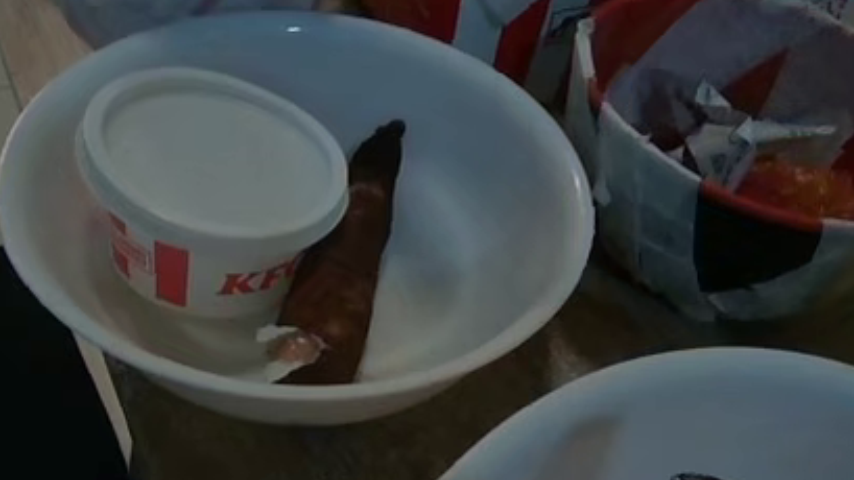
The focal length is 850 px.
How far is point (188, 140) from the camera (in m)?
0.208
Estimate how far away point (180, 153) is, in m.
0.204
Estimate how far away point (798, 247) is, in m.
0.212
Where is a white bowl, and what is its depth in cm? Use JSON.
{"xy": [462, 218], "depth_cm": 25.2}
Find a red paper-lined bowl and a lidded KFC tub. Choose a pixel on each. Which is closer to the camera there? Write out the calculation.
Red paper-lined bowl: at (844, 145), depth ≈ 28.2 cm
Lidded KFC tub: at (209, 176), depth ≈ 20.3 cm
Depths: 20.3 < 28.2
Closer to the camera: lidded KFC tub
